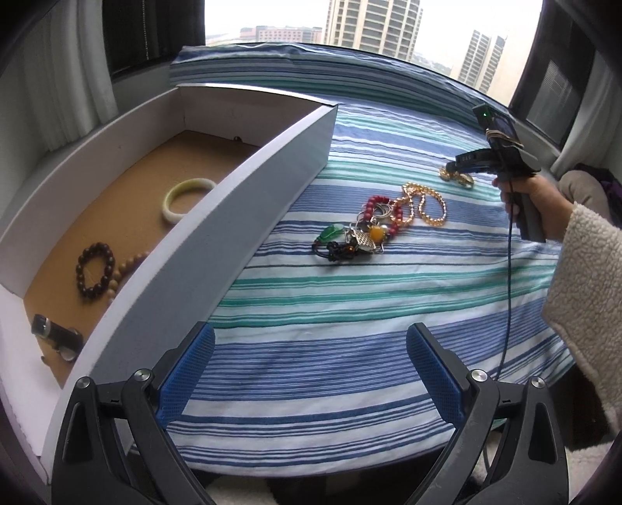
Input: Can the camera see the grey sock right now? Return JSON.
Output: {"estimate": false}
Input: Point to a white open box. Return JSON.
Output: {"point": [217, 248]}
